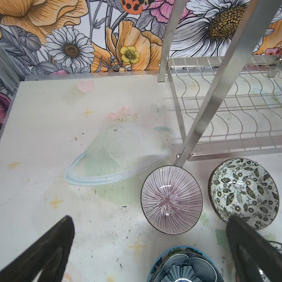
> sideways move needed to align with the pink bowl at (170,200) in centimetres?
Probably 4.3 centimetres right.
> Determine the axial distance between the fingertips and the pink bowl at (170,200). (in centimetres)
Roughly 17.8 centimetres ahead of the tips.
